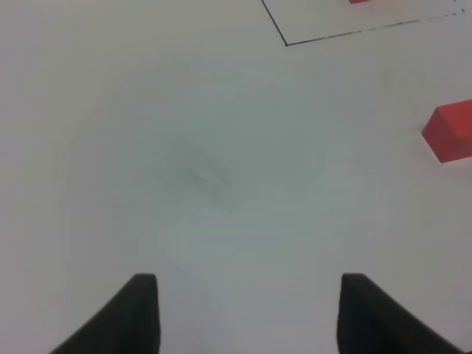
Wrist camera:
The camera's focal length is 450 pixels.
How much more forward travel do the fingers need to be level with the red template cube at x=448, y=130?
29.9 centimetres

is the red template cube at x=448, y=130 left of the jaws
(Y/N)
N

